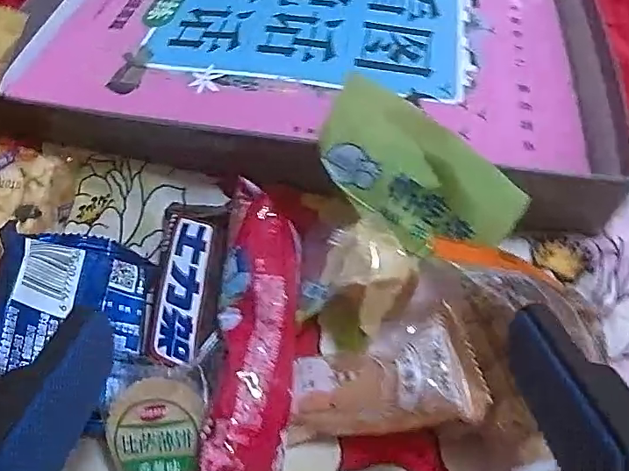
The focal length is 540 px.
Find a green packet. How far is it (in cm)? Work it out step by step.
Pixel: (389, 154)
Edges: (330, 110), (497, 243)
Size in pixels = √((497 − 330)² + (243 − 110)²) = 213 px
Actual size ≈ 7.5 cm
Distance from the camera = focal length × actual size ÷ size in pixels = 540 × 7.5 ÷ 213 = 19.0 cm
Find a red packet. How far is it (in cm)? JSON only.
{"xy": [242, 436], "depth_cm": 12.7}
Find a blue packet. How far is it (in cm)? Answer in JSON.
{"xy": [53, 274], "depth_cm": 15.9}
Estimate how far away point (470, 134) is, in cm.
23.0
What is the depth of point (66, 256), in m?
0.165
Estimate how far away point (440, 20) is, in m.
0.284
